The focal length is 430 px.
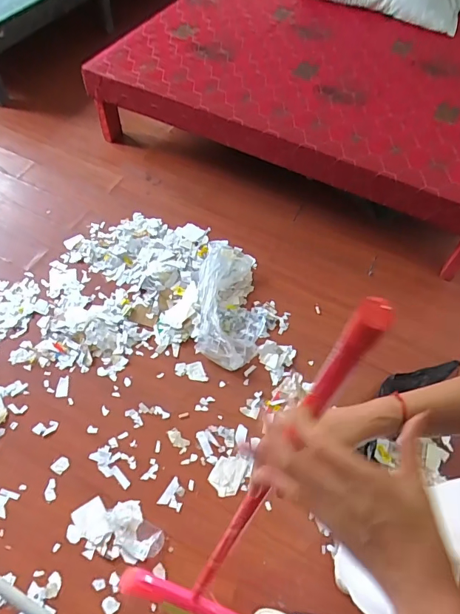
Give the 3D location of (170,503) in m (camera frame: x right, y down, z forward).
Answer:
(-0.166, 0.549, 1.204)

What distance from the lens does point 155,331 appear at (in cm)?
147.1

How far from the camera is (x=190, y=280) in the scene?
1.563m

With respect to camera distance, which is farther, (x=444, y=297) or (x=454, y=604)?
(x=444, y=297)

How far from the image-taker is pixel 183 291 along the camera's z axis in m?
1.550

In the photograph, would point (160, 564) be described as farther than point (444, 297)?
No

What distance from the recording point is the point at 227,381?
4.579ft

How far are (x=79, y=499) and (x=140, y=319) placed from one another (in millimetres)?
580

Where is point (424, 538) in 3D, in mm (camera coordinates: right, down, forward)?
(131, 156, 290)

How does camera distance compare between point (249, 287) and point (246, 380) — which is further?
point (249, 287)

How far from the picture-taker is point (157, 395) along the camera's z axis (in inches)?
53.81

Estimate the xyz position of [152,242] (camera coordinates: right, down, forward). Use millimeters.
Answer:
(-296, -248, 1651)

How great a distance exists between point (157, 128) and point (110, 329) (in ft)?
3.087

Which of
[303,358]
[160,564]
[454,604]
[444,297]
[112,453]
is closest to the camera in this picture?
[454,604]

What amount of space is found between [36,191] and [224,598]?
5.181 ft

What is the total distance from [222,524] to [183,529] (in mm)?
107

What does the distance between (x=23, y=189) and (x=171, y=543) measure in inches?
56.84

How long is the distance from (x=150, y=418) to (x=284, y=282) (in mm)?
682

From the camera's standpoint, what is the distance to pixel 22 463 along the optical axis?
124.2 centimetres

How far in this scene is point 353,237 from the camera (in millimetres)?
1603

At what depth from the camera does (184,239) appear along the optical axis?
167.2 centimetres

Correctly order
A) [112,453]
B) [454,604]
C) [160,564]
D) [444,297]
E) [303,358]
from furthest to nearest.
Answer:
1. [444,297]
2. [303,358]
3. [112,453]
4. [160,564]
5. [454,604]

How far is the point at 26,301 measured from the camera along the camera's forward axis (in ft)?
4.959
